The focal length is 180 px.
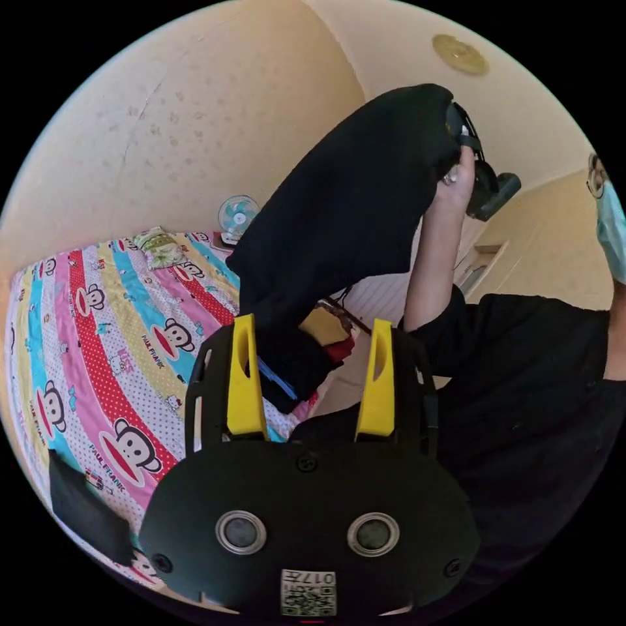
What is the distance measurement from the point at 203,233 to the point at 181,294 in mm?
908

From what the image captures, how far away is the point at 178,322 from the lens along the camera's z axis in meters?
0.714

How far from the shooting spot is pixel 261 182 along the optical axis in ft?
4.772

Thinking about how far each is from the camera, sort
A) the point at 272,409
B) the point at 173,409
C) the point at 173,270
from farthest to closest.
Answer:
the point at 173,270, the point at 272,409, the point at 173,409

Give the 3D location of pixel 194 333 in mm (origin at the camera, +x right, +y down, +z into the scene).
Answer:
(-561, 67, 728)

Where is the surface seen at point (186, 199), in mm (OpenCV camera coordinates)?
(-1037, -937, 1041)

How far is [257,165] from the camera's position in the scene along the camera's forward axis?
128.0 cm

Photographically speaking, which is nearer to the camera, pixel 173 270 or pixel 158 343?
pixel 158 343

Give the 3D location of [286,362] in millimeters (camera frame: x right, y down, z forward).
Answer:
(-122, 170, 703)

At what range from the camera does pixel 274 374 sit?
2.329 feet

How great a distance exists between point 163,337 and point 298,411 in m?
0.654

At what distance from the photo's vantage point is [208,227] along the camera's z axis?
1393mm

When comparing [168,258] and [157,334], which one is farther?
[168,258]

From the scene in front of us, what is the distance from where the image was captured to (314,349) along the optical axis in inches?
30.00

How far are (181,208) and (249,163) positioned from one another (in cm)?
70.7

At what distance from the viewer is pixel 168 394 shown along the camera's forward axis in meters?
0.482

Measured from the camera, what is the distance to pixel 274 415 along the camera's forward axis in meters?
0.641

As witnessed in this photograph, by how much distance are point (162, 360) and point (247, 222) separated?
1.254 meters

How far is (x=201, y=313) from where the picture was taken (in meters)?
0.824

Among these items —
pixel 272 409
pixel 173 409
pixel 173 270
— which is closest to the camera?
pixel 173 409

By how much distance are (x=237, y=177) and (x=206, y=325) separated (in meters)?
1.356

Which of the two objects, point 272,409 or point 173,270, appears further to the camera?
point 173,270

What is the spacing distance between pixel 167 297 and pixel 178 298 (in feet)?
0.205
